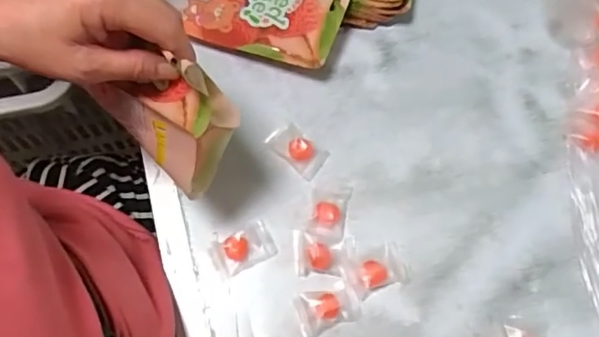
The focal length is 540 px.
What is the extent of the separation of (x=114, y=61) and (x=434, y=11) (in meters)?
0.343

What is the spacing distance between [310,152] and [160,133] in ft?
0.491

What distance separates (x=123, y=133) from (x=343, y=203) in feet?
1.714

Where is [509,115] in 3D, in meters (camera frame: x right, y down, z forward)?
(0.195, -0.050, 0.504)

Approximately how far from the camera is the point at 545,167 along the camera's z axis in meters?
0.485

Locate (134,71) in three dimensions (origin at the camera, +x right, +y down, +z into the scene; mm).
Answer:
(-109, -65, 357)

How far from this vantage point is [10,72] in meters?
0.630

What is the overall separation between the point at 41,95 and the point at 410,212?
1.517ft

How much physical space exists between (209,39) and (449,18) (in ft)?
0.798

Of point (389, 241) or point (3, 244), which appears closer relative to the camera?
point (3, 244)

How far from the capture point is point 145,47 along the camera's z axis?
14.12 inches

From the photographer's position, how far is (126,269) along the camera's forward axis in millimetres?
404

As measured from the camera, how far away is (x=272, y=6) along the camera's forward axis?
21.04 inches

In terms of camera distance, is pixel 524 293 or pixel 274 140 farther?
pixel 274 140

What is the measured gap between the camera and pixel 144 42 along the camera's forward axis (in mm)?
354

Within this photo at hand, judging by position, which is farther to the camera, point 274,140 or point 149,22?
point 274,140

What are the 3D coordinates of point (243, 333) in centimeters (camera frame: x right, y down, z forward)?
(-4.4, 13.0, 43.6)

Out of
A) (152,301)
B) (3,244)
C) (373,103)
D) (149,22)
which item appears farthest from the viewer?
(373,103)

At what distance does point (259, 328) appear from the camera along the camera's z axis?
0.436 metres

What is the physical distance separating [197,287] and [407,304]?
17.2 centimetres

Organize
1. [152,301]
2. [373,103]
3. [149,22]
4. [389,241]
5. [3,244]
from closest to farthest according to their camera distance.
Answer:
[3,244] < [149,22] < [152,301] < [389,241] < [373,103]

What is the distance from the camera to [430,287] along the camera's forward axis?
0.448 meters

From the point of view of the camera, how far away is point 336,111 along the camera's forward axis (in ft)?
1.669
